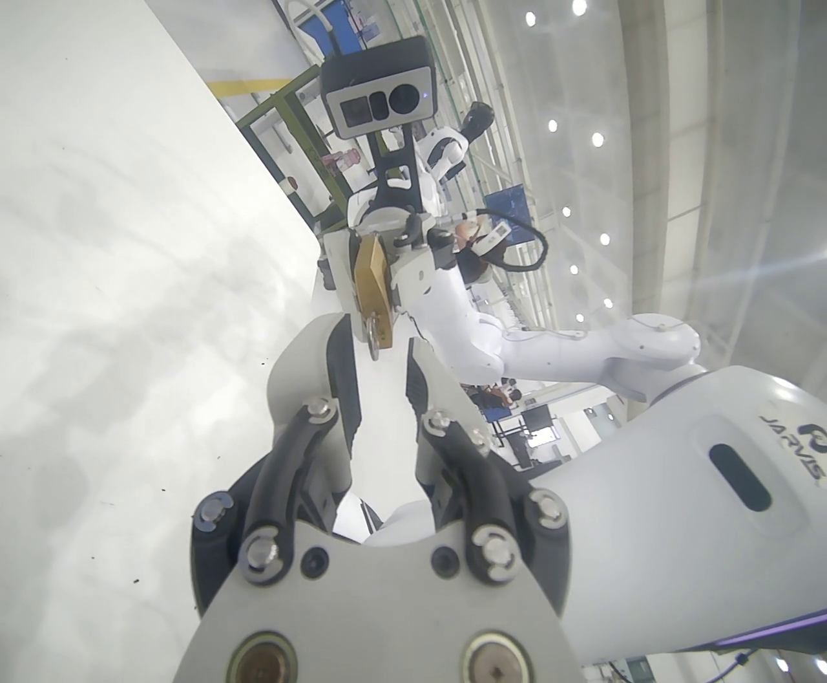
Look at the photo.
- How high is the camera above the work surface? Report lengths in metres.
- It's 0.223 meters up.
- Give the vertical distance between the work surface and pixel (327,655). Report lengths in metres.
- It's 0.183 meters up.
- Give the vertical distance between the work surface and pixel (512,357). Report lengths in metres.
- It's 0.260 meters up.
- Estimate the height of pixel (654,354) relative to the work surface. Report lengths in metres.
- It's 0.449 meters up.
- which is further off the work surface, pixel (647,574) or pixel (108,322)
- It's pixel (647,574).
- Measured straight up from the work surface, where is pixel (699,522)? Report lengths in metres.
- Its height is 0.352 meters.
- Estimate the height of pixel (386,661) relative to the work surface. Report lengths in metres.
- Its height is 0.192 meters.
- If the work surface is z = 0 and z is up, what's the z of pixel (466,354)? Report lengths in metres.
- It's 0.193 meters up.
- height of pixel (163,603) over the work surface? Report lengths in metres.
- Its height is 0.000 meters.
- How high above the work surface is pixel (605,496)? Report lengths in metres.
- It's 0.285 meters up.
